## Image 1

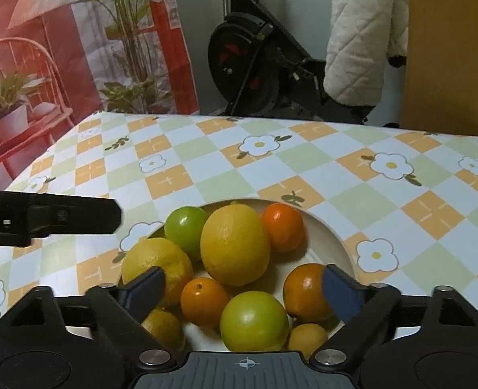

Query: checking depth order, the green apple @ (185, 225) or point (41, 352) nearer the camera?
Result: point (41, 352)
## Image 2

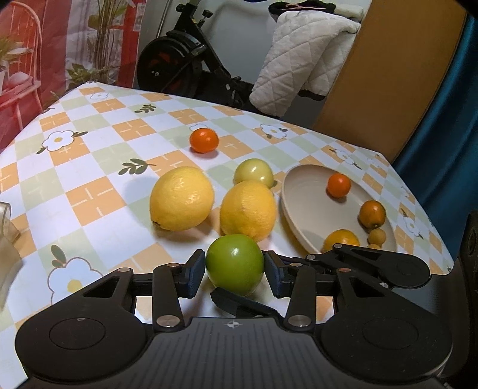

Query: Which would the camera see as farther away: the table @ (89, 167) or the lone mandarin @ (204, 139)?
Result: the lone mandarin
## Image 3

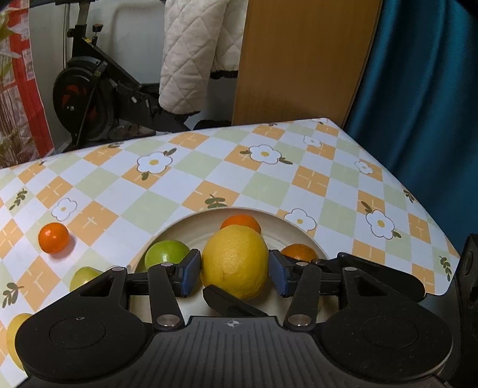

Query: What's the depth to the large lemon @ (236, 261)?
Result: 14.3 centimetres
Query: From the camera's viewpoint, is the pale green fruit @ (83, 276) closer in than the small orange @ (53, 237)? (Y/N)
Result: Y
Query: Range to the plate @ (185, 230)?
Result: 22.4 centimetres
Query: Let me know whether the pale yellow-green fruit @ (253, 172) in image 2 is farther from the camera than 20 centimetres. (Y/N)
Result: Y
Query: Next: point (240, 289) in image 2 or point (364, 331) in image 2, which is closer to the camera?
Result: point (364, 331) in image 2
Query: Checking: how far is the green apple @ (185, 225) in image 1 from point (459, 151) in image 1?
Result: 36.9 centimetres
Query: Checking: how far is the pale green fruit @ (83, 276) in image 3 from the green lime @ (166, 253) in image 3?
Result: 7.7 centimetres
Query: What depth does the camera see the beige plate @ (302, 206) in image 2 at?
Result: 28.2 centimetres
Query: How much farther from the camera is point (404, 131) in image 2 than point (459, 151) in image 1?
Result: 21.1 centimetres
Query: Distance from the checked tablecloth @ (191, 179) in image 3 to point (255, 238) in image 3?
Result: 17.3 centimetres
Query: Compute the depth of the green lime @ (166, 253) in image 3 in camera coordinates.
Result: 17.3 centimetres
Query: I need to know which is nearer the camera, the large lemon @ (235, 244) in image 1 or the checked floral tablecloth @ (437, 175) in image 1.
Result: the large lemon
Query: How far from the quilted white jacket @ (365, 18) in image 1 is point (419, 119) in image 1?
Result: 26.6 centimetres
